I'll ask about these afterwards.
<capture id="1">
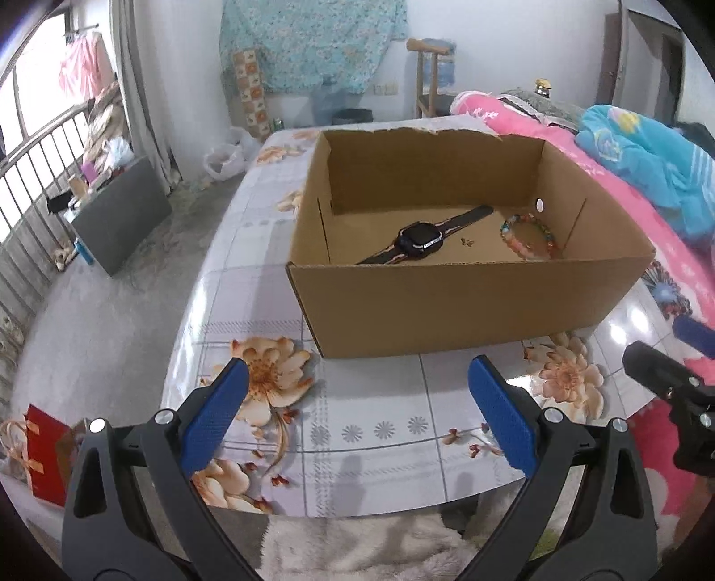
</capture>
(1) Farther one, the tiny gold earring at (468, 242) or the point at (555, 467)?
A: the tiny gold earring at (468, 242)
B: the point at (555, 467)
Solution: A
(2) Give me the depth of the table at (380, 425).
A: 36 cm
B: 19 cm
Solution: B
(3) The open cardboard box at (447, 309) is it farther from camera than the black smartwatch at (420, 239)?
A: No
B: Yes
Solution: A
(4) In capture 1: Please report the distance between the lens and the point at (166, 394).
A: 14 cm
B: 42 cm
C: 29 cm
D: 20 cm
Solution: D
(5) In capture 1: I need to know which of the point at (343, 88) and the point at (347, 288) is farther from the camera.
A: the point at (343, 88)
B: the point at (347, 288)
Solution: A
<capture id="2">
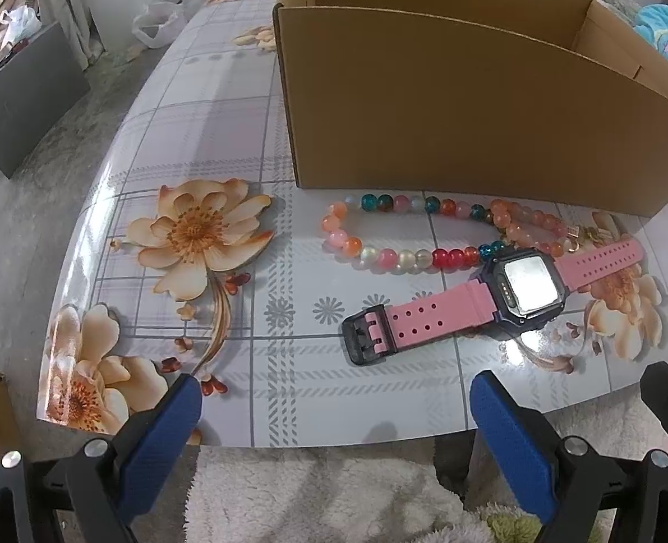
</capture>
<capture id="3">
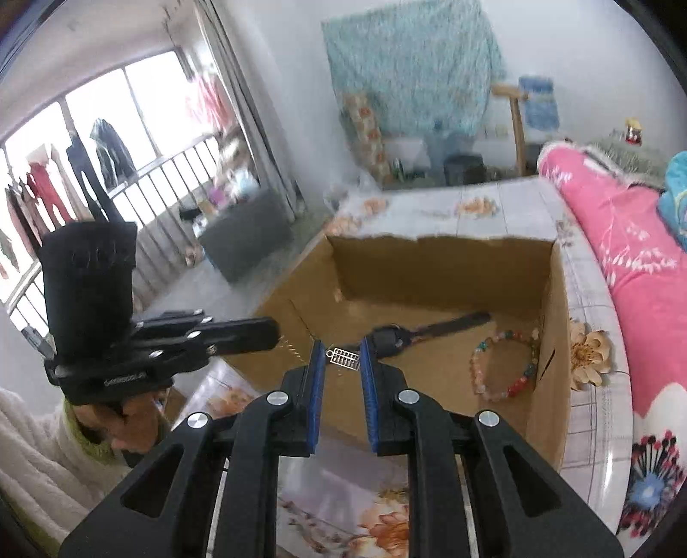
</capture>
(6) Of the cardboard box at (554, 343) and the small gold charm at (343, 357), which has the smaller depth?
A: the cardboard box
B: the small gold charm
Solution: B
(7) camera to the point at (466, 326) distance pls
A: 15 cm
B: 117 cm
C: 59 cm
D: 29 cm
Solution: D
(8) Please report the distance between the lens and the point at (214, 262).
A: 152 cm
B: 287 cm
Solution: A
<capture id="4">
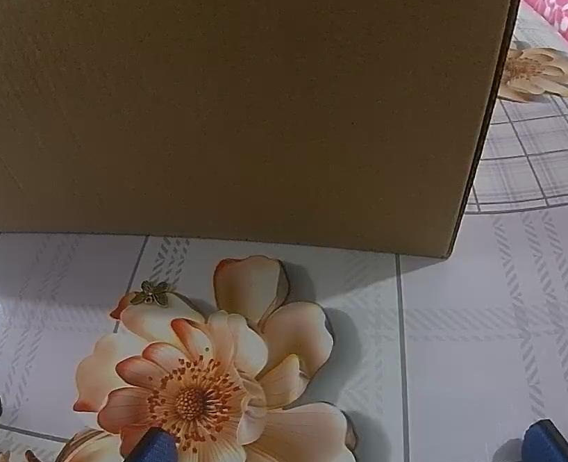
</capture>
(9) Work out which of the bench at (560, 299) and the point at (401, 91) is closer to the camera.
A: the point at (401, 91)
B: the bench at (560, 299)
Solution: A
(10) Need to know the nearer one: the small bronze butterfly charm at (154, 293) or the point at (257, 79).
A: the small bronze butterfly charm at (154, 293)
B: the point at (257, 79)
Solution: B
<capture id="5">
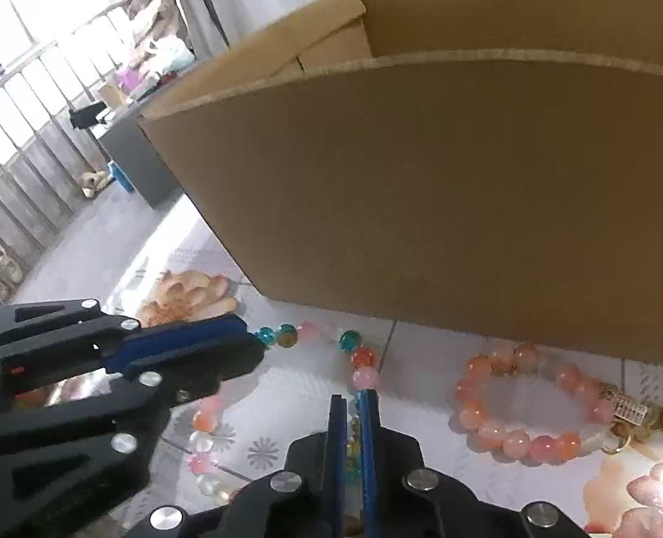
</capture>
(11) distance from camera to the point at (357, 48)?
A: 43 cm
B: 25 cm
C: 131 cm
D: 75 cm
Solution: B
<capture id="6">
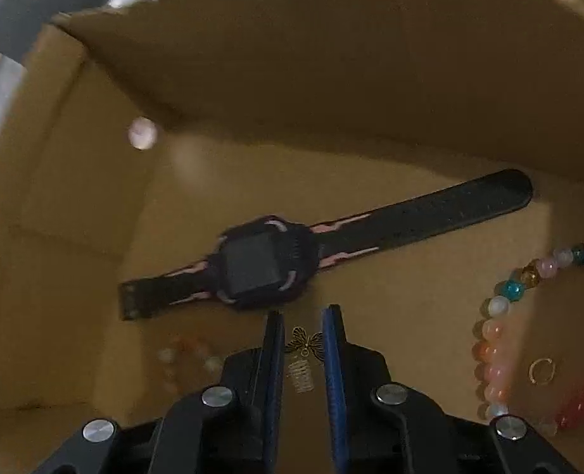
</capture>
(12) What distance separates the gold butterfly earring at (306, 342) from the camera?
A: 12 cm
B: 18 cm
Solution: B
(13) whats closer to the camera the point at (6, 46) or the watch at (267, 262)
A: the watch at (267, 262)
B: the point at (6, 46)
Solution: A
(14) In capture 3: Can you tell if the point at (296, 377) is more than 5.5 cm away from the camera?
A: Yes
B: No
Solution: A
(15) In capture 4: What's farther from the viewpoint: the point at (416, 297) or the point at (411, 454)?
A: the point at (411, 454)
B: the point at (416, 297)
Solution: B
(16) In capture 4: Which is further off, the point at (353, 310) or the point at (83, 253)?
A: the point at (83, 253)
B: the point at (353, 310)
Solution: A
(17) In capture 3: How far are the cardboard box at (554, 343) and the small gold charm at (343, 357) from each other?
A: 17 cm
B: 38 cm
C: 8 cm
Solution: A
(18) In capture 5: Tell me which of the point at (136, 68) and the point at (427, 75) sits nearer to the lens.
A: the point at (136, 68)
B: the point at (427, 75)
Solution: B
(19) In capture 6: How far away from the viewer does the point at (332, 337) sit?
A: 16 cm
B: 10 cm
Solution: B
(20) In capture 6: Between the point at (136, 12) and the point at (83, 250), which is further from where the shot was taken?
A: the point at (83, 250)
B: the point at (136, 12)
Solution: A
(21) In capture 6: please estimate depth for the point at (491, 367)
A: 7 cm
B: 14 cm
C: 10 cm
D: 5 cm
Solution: B
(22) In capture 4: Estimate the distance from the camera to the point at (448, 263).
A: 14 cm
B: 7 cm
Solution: A
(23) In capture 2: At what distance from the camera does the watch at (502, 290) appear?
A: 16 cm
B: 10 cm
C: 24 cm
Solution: A
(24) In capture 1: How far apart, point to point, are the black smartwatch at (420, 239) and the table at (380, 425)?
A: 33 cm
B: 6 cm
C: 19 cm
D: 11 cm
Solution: C
